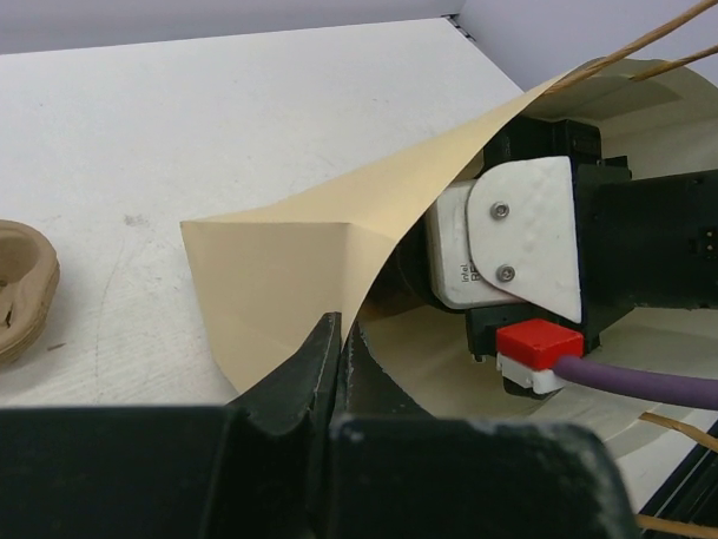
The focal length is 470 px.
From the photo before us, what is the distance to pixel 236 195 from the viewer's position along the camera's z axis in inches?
18.29

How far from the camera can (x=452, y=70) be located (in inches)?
28.32

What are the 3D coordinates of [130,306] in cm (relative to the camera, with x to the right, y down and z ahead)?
(-18.4, 2.9, 37.1)

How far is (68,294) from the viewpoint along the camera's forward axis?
0.363 metres

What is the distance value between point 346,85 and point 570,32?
0.379 m

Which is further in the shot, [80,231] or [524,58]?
[524,58]

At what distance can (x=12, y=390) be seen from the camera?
0.314m

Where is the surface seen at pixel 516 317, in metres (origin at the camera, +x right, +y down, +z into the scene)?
(0.051, 0.016, 0.149)

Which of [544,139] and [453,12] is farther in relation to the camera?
[453,12]

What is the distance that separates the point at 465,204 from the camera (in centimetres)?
14.8

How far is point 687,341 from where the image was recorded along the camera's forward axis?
22.6 centimetres

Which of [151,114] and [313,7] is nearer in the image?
[151,114]

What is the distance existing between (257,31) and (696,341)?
660 millimetres

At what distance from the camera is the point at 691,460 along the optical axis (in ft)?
1.420

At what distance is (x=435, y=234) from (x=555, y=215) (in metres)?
0.037

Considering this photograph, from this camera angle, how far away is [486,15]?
824mm

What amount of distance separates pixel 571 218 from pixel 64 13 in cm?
61.2

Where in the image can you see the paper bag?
(291, 269)
